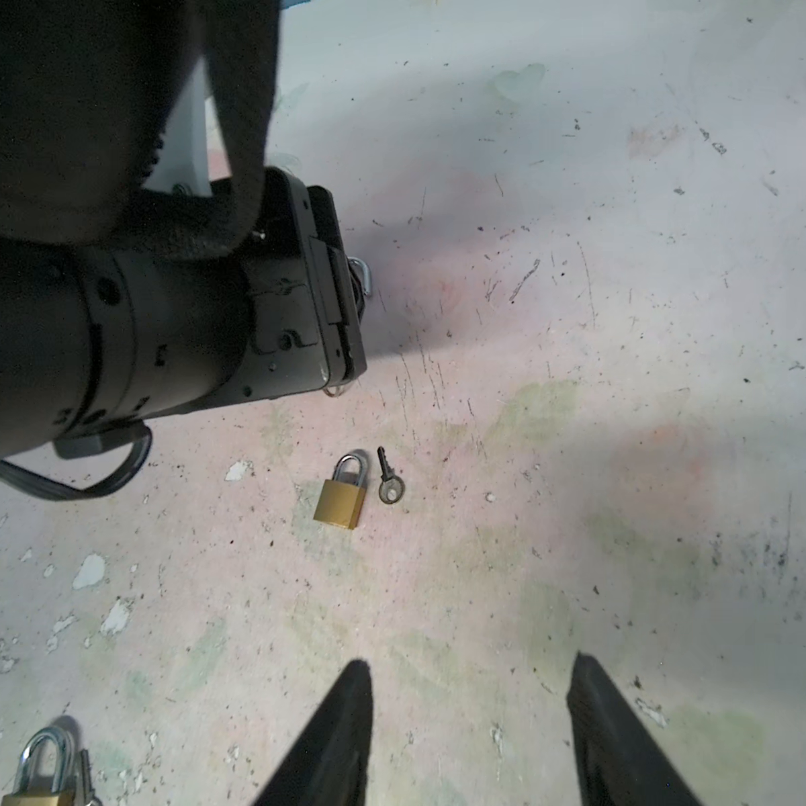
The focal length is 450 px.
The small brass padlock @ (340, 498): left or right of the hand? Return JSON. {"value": "left"}
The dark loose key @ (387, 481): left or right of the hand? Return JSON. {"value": "left"}
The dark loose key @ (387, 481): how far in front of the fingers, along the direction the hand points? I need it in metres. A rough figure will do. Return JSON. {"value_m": 0.13}
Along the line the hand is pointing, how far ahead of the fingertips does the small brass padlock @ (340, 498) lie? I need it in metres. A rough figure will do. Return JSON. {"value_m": 0.12}
